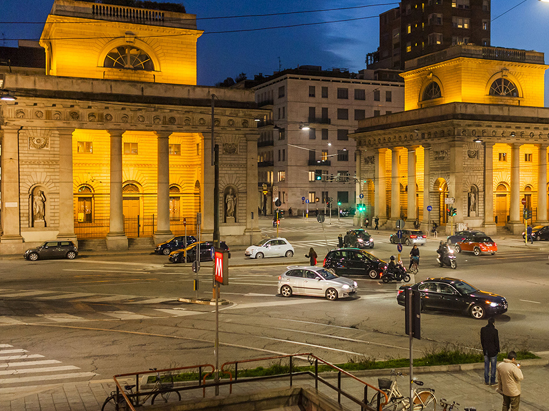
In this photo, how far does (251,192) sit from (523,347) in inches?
1438

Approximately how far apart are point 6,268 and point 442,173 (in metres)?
38.7

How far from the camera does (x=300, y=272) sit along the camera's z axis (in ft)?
97.9

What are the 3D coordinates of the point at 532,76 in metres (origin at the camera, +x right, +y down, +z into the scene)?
(28.17, -14.17, 65.76)

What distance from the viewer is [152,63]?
54.1m

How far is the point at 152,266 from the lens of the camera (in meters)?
41.8

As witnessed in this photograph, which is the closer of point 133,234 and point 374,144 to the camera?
point 133,234

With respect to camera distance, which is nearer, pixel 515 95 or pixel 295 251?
pixel 295 251

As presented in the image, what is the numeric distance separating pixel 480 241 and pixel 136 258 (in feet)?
82.1

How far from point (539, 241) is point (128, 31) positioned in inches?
1548

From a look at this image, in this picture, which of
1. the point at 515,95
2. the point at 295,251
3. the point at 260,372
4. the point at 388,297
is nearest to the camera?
the point at 260,372

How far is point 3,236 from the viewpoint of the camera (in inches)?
1917

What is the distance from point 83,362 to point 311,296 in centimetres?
1282

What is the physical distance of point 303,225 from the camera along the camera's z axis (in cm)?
7796

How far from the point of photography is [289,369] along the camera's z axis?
1524cm

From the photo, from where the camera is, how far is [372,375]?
1529 centimetres

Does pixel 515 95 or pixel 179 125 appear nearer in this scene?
pixel 179 125

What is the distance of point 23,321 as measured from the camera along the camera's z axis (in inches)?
988

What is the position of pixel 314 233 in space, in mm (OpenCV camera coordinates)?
(4298, 2894, 65890)

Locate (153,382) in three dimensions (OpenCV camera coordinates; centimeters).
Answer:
(-264, 394, 1457)

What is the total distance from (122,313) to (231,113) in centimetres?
2925

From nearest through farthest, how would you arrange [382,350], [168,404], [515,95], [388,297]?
[168,404], [382,350], [388,297], [515,95]

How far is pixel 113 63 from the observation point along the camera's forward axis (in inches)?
2097
